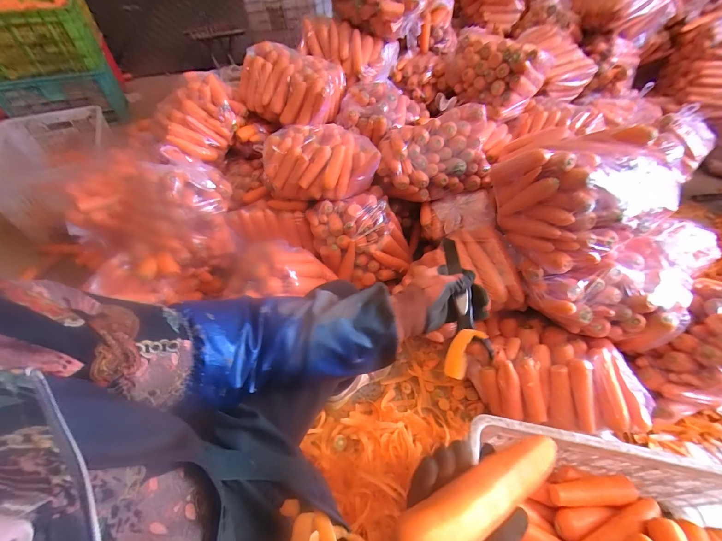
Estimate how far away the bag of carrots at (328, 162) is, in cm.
102.1
